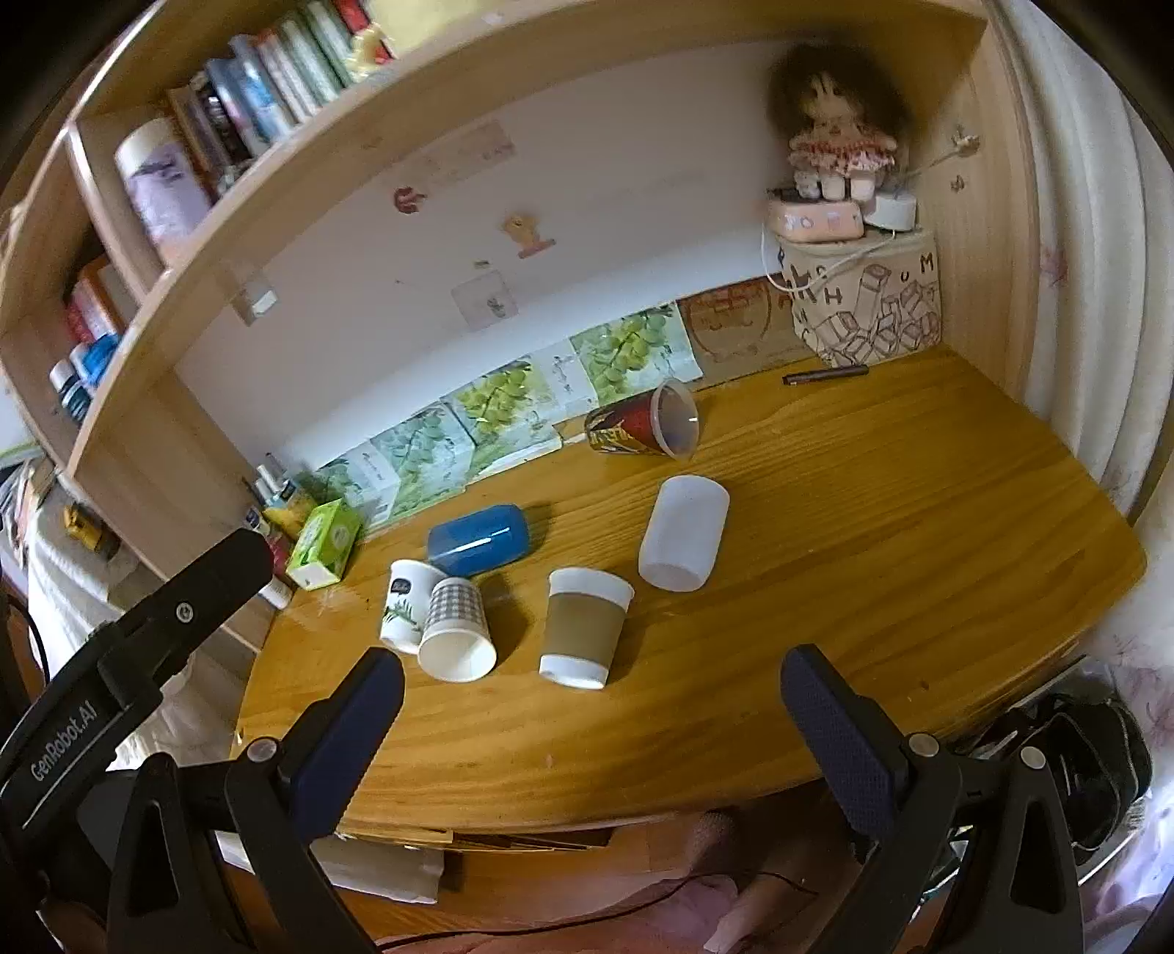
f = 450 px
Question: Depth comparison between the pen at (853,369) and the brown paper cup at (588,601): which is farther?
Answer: The pen.

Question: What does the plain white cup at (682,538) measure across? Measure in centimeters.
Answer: 6.0 cm.

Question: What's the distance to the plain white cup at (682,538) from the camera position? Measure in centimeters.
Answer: 35.2 cm.

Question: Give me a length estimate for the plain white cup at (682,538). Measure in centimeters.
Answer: 9.9 cm.

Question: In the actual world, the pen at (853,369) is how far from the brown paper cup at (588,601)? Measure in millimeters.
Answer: 421 mm.

